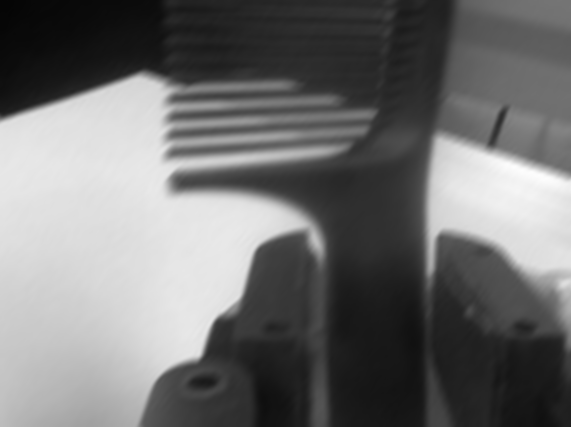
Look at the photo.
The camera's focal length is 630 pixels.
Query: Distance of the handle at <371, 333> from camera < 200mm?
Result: Yes
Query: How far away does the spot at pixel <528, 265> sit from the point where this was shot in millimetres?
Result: ~267mm
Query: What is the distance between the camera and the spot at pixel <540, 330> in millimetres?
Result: ~70mm
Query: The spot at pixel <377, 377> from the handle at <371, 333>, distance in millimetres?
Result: ~6mm
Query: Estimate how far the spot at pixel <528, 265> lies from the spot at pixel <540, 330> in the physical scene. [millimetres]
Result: ~212mm
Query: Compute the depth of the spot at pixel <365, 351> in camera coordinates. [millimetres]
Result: ~86mm
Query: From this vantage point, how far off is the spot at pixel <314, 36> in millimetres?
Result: ~91mm
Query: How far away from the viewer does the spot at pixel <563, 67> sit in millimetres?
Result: ~1362mm
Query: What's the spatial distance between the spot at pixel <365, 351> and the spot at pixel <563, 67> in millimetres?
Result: ~1453mm
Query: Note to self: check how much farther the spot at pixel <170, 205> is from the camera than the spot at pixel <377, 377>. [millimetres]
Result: ~249mm
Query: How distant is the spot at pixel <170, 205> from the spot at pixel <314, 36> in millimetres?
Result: ~253mm
